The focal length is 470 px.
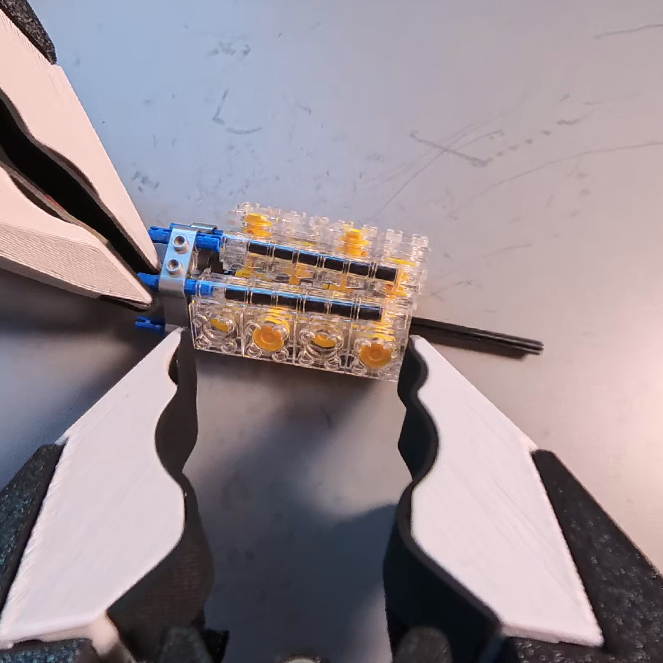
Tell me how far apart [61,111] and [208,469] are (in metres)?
0.11

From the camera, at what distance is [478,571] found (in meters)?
0.07

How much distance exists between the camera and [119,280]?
0.452 ft

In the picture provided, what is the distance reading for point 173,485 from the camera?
0.254ft

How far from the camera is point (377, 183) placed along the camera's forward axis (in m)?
0.19

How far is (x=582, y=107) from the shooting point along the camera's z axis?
0.652 feet

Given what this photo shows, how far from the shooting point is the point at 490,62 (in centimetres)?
20.6

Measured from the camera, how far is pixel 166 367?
11.1 cm

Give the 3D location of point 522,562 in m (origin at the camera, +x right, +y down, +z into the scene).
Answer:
(0.028, 0.035, 0.068)

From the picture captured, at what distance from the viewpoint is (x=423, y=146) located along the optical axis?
19.3cm

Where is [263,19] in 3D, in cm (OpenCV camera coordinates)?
(-3.0, -13.0, 21.5)

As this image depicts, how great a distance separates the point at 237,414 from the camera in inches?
6.09

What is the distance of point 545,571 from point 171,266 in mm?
125

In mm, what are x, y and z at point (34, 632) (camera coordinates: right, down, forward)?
(-38, 39, 54)
